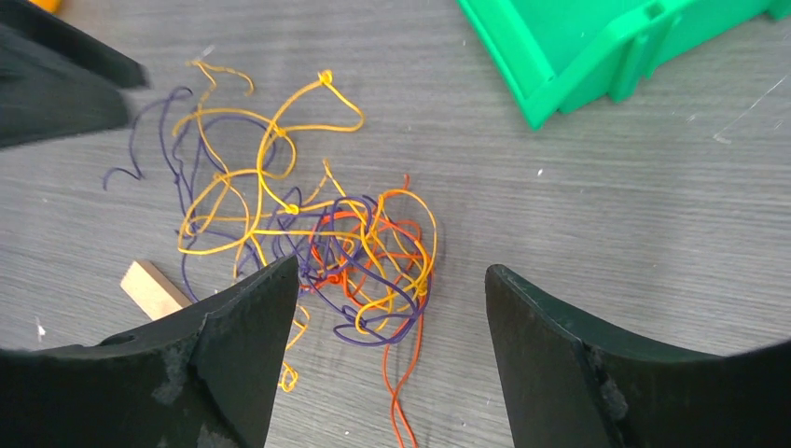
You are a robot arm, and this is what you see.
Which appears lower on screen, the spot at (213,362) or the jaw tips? In the camera image, the spot at (213,362) appears lower than the jaw tips.
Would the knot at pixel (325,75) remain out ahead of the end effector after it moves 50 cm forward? No.
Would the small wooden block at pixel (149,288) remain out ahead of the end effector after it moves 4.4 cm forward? Yes.
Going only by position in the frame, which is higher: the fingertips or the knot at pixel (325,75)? The knot at pixel (325,75) is higher in the frame.
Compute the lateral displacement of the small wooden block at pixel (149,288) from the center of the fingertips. Close to 192 mm to the left.
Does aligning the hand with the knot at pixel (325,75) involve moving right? No.
